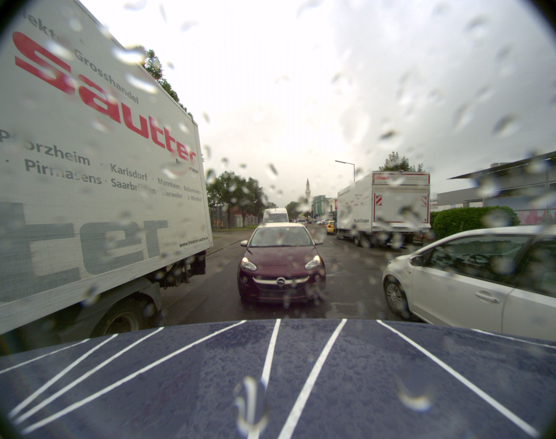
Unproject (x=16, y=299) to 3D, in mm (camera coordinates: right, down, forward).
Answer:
(-1619, 478, 1206)

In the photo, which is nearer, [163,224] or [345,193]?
[163,224]

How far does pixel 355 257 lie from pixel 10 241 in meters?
8.99

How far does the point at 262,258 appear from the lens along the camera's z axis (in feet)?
12.5

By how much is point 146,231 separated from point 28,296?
1.20 meters

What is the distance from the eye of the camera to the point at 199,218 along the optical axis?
3.89 meters

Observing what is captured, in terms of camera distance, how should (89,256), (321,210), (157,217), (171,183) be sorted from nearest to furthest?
1. (89,256)
2. (157,217)
3. (171,183)
4. (321,210)

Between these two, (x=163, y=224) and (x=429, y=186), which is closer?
(x=163, y=224)

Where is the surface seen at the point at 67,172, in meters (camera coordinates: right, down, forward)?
(-1.73, -0.41, 1.60)

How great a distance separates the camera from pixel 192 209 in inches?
143

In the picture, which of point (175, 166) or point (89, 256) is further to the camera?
point (175, 166)

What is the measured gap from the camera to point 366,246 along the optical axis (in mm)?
10496

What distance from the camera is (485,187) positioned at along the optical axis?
15910 millimetres

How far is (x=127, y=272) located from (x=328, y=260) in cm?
681

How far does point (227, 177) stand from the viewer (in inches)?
1164

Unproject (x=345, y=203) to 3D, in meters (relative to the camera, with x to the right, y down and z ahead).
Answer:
(4.36, -1.16, 12.85)

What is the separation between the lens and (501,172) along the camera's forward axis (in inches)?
573

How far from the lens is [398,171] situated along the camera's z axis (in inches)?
687

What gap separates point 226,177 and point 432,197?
2616 centimetres

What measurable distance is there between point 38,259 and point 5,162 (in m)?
0.65

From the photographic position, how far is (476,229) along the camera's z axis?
10126 mm

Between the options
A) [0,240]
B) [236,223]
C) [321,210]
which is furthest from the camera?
[236,223]

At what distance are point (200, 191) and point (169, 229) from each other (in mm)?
1394
